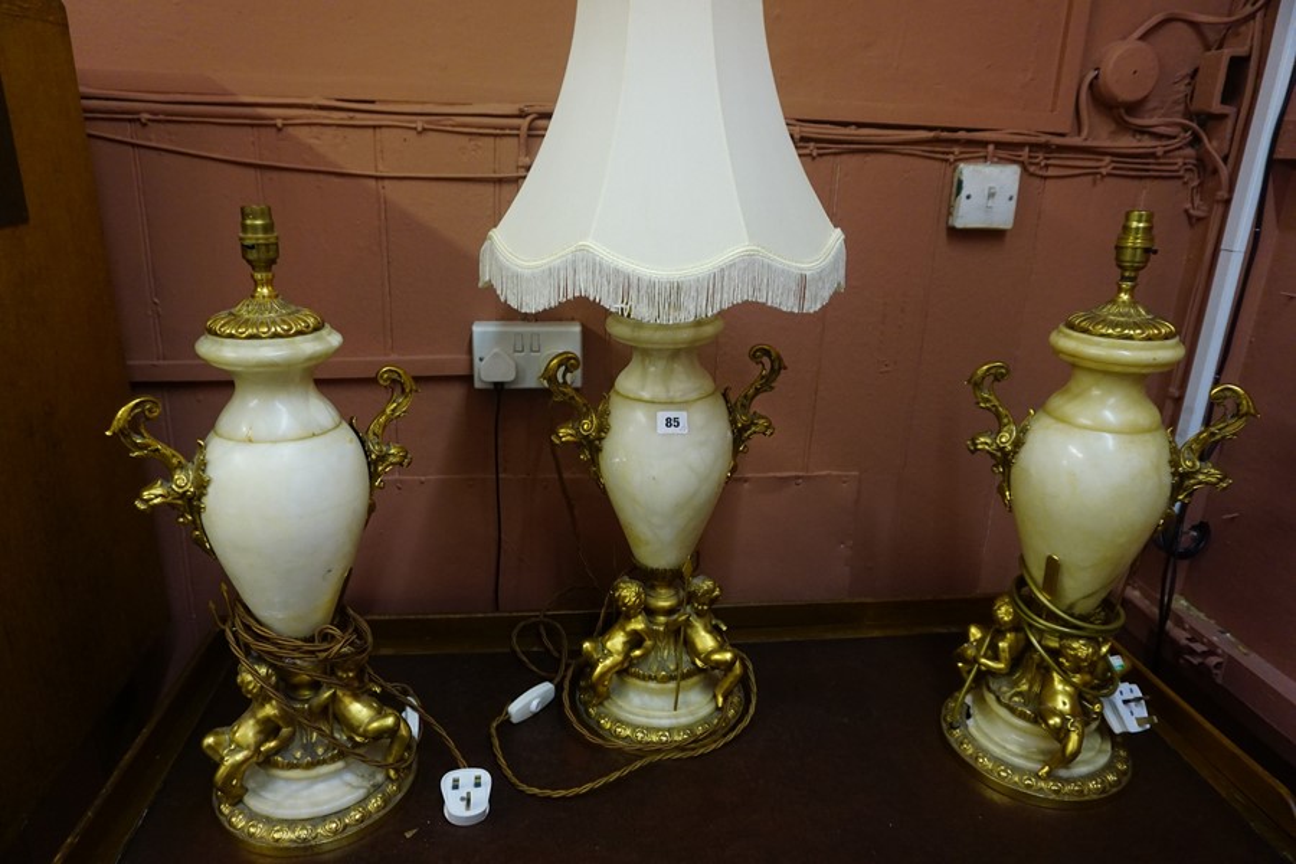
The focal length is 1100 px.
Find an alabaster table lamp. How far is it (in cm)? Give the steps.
Pixel: (290, 569)
Edges: (246, 210), (320, 846)
Size in pixels = sqrt((320 - 246)^2 + (846 - 210)^2) = 640 px
Physical size ≈ 66.3 cm
Depth = focal length * physical size / size in pixels = 1100 * 66.3 / 640 = 114.0 cm
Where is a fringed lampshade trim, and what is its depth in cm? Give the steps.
Pixel: (664, 287)
Edges: (483, 281), (843, 284)
Size in pixels = sqrt((843 - 483)^2 + (284 - 281)^2) = 360 px
Physical size ≈ 34.8 cm
Depth = focal length * physical size / size in pixels = 1100 * 34.8 / 360 = 106.3 cm
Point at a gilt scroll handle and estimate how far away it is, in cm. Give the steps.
Pixel: (176, 464)
Edges: (126, 403), (215, 556)
Size in pixels = sqrt((215 - 126)^2 + (556 - 403)^2) = 177 px
Physical size ≈ 17.4 cm
Depth = focal length * physical size / size in pixels = 1100 * 17.4 / 177 = 108.1 cm
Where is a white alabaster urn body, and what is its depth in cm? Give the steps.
Pixel: (284, 481)
Edges: (270, 343), (298, 637)
Size in pixels = sqrt((298 - 270)^2 + (637 - 343)^2) = 295 px
Physical size ≈ 29.3 cm
Depth = focal length * physical size / size in pixels = 1100 * 29.3 / 295 = 109.3 cm
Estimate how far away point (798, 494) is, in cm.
161.9
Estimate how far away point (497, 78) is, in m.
1.374
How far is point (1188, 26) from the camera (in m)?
1.491
